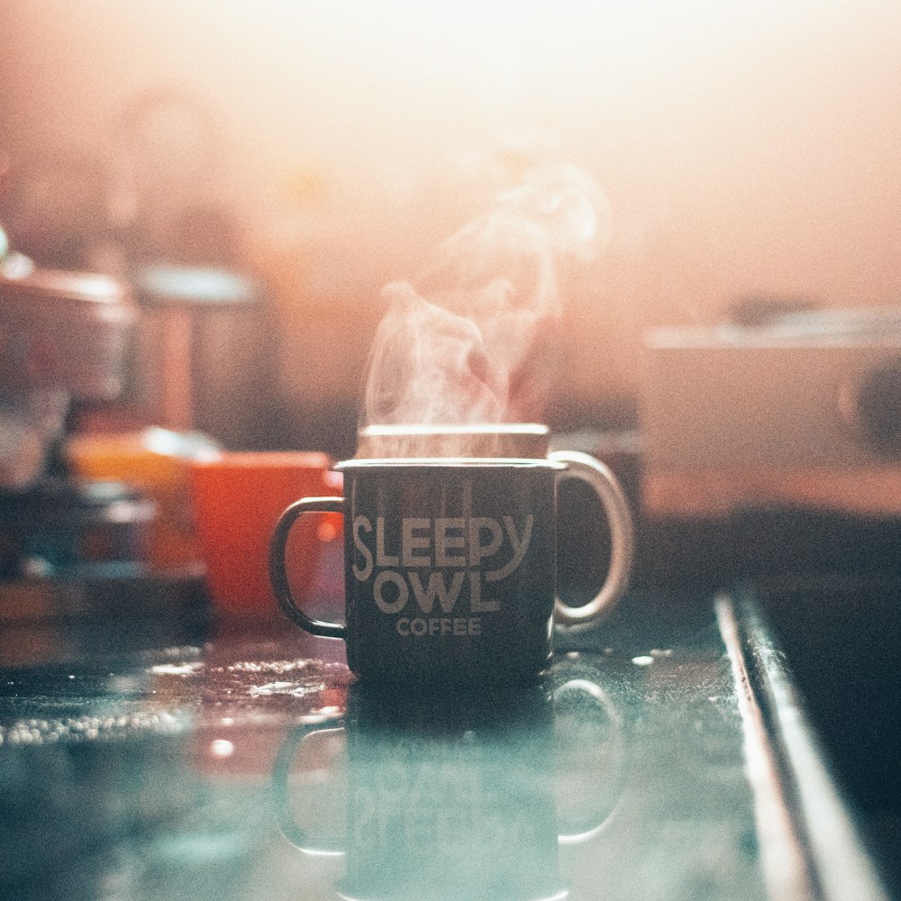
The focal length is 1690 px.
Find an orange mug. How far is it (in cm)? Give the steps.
Location: (254, 518)
Endpoints: (227, 612), (281, 451)
Apparent span = sqrt((281 - 227)^2 + (612 - 451)^2) = 170 px
Physical span ≈ 8.3 cm
Depth = focal length * physical span / apparent span = 1690 * 8.3 / 170 = 82.5 cm
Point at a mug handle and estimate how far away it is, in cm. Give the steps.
Location: (617, 537)
Endpoints: (597, 459), (601, 613)
Apparent span = sqrt((601 - 597)^2 + (613 - 459)^2) = 154 px
Physical span ≈ 6.5 cm
Depth = focal length * physical span / apparent span = 1690 * 6.5 / 154 = 71.3 cm
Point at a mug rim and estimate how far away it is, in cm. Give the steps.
Location: (449, 462)
Endpoints: (335, 464), (564, 464)
Apparent span = 564 - 335 = 229 px
Physical span ≈ 8.7 cm
Depth = focal length * physical span / apparent span = 1690 * 8.7 / 229 = 64.2 cm
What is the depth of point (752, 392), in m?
1.05
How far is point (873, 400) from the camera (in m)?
1.05
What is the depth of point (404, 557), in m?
0.63
